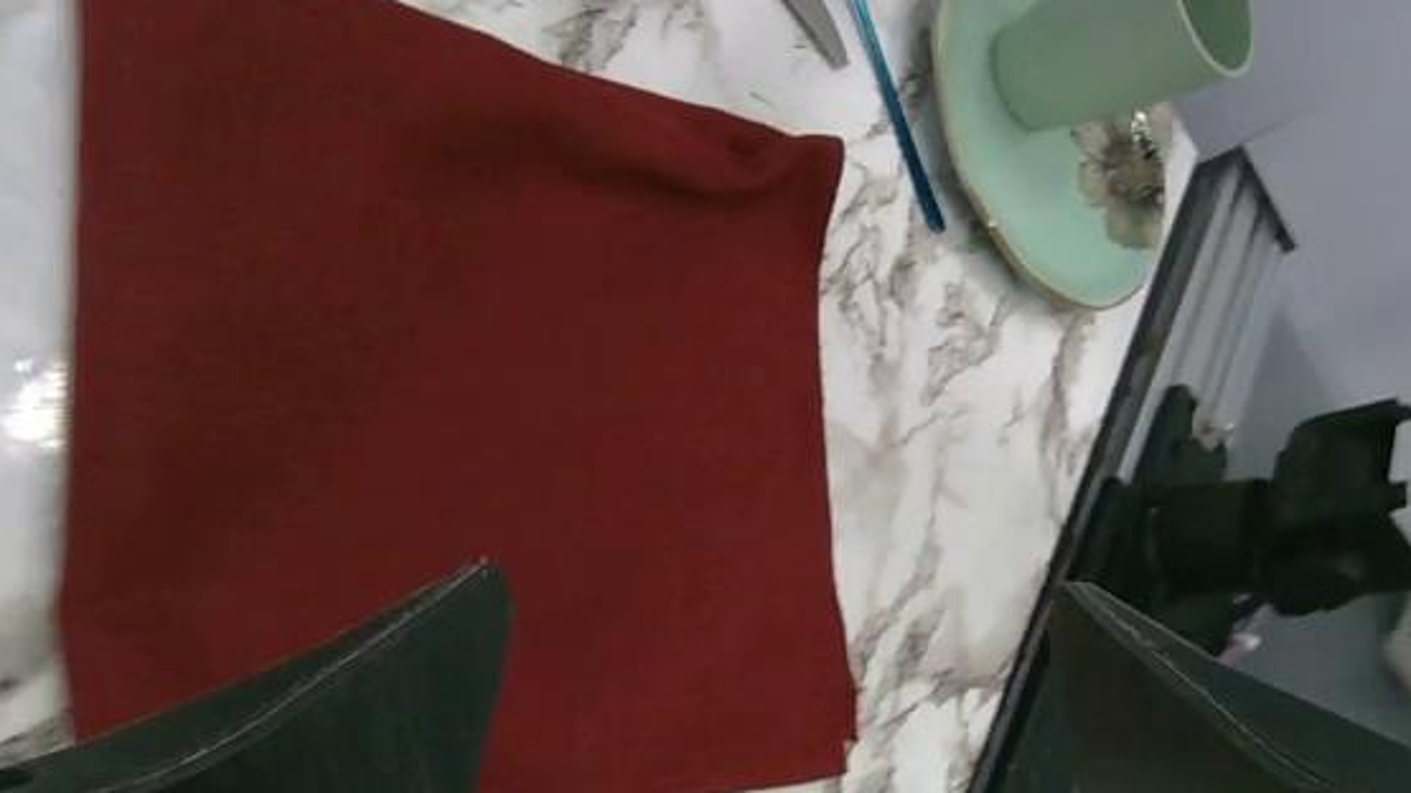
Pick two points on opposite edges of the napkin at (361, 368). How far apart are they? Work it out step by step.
True size ≈ 24.6 cm
Edges: (76, 361), (820, 381)
Apparent size = sqrt((820 - 76)^2 + (381 - 361)^2) = 744 px
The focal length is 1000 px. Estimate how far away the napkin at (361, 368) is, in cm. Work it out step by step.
Depth = focal length * true size / apparent size = 1000 * 24.6 / 744 = 33.1 cm
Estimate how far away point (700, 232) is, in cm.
37.6
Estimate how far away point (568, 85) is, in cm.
34.3
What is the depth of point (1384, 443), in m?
0.463
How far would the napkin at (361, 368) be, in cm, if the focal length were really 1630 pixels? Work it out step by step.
Depth = focal length * true size / apparent size = 1630 * 24.6 / 744 = 53.9 cm
